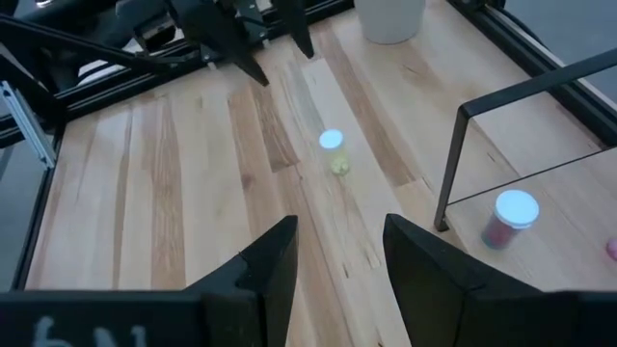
Measured across, the small bottle at pixel column 517, row 208 comes to 0.9 in.
The depth of the small bottle at pixel column 517, row 208 is 8.5 in.
